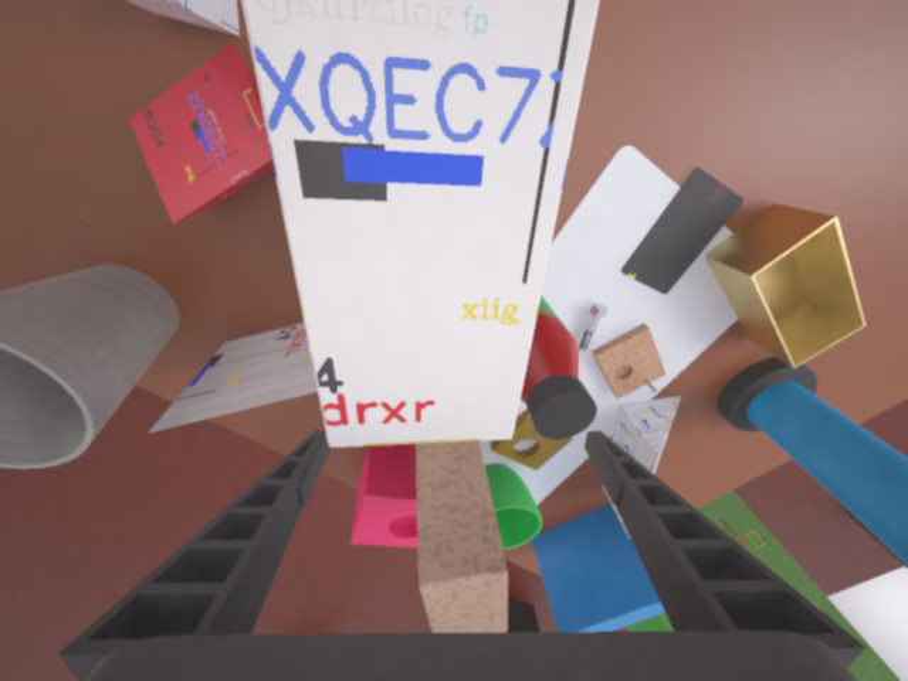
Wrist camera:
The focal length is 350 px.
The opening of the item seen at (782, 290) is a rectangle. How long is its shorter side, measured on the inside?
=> 5.5cm.
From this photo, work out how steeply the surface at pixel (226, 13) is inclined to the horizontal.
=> 90 deg.
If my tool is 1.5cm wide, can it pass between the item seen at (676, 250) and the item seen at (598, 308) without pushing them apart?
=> Yes.
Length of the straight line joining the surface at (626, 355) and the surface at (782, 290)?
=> 14.6cm.
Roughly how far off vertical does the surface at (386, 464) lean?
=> 0 deg.
